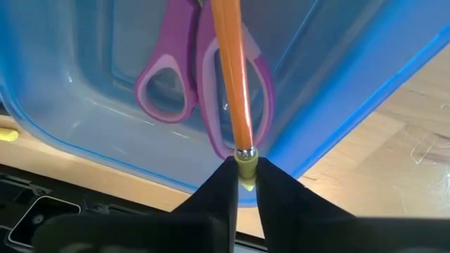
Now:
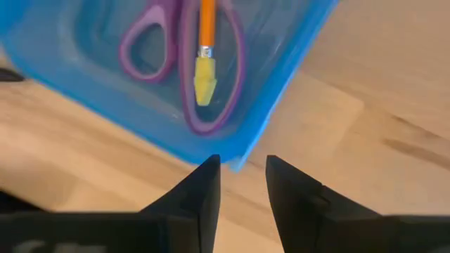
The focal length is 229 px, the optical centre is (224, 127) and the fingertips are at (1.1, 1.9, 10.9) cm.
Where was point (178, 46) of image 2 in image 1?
[197, 90]
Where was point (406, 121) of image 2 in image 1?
[448, 138]
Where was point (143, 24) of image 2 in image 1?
[156, 70]
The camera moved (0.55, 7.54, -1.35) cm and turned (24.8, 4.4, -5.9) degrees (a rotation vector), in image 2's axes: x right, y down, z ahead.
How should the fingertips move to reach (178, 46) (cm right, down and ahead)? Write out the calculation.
In image 1: (197, 90)
Lens distortion: small
Without the rotation = (197, 90) rotated by (-24.8, -4.4, 5.9) degrees = (177, 187)
Shift in y = 187 - 46 = 141 px
Pixels from centre = 187 - 127 = 60 px
Depth = (focal length * move down - pixels from centre * move ahead) / shift = (229 * 7.54 - 60 * (-1.35)) / 141 = (1726.66 - (-81)) / 141 = 1807.66 / 141 = 12.8 cm
Right of the camera = (x - centre x) * depth / focal length = (178 - 224) * 12.8 / 229 = -2.6 cm
Down from the camera = (y - centre y) * depth / focal length = (46 - 127) * 12.8 / 229 = -4.5 cm
From the fingertips = (right, down, depth) - fingertips = (-2.6, -4.5, 12.8) - (1.1, 1.9, 10.9) = (-3.7, -6.4, 1.9) cm
Between the fingers? no
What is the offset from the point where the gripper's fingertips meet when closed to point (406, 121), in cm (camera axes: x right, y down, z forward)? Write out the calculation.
In image 1: (448, 138)
Lens distortion: small
Without the rotation = (448, 138) rotated by (-24.8, -4.4, 5.9) degrees = (437, 267)
Shift in y = 267 - 121 = 146 px
Pixels from centre = 267 - 127 = 140 px
Depth = (focal length * move down - pixels from centre * move ahead) / shift = (229 * 7.54 - 140 * (-1.35)) / 146 = (1726.66 - (-189)) / 146 = 1915.66 / 146 = 13.1 cm
Right of the camera = (x - centre x) * depth / focal length = (406 - 224) * 13.1 / 229 = 10.4 cm
Down from the camera = (y - centre y) * depth / focal length = (121 - 127) * 13.1 / 229 = -0.3 cm
From the fingertips = (right, down, depth) - fingertips = (10.4, -0.3, 13.1) - (1.1, 1.9, 10.9) = (9.3, -2.2, 2.2) cm
Between the fingers? no
